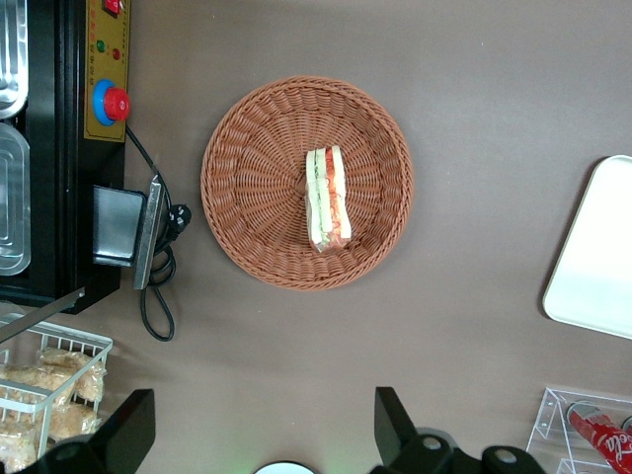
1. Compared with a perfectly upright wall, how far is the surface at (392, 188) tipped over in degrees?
31 degrees.
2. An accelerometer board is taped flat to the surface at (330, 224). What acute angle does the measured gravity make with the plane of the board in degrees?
52 degrees.
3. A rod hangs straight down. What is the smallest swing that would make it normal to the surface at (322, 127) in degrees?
3 degrees.
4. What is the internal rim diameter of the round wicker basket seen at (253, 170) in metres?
0.271 metres.
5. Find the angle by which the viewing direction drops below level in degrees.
79 degrees.
